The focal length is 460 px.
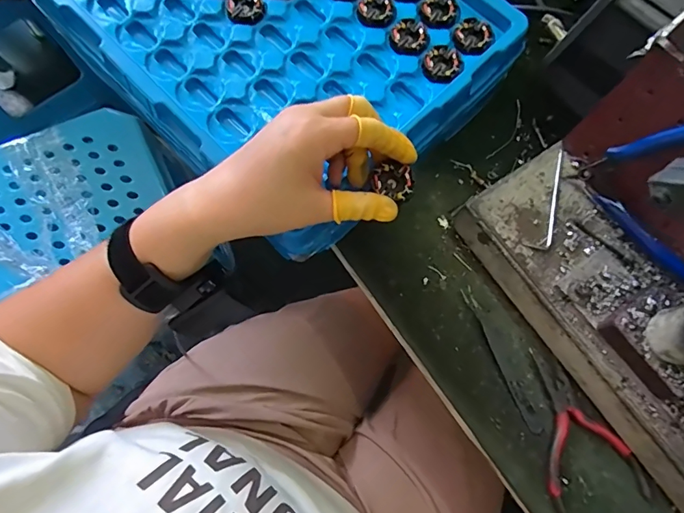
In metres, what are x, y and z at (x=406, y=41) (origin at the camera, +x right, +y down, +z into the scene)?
(0.053, -0.177, 0.376)

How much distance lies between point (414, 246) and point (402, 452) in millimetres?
241

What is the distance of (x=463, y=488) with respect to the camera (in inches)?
18.55

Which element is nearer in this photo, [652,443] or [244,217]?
[244,217]

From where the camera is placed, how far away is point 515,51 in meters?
0.381

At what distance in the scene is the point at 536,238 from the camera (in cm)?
34.6

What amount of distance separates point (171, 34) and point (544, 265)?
348mm

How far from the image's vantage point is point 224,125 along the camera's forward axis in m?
0.359

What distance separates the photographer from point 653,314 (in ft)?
0.966

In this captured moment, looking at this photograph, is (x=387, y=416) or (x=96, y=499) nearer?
(x=96, y=499)

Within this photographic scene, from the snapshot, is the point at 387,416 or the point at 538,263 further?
the point at 387,416

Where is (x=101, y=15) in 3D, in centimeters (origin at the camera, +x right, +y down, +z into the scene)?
(-20.3, -20.3, 38.5)

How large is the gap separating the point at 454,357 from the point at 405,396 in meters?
0.196

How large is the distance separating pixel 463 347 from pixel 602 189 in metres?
0.159

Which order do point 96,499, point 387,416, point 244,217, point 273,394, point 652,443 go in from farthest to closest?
point 387,416 → point 273,394 → point 652,443 → point 244,217 → point 96,499

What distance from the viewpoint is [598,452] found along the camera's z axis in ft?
1.134

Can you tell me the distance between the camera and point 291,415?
1.546 ft

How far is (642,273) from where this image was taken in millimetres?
340

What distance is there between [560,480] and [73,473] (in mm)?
318

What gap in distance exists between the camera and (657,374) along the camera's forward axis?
289mm

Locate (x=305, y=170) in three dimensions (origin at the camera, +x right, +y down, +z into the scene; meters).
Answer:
(-0.022, -0.051, 0.274)

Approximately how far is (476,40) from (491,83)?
3.7 cm

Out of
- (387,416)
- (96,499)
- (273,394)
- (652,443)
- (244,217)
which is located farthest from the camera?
(387,416)
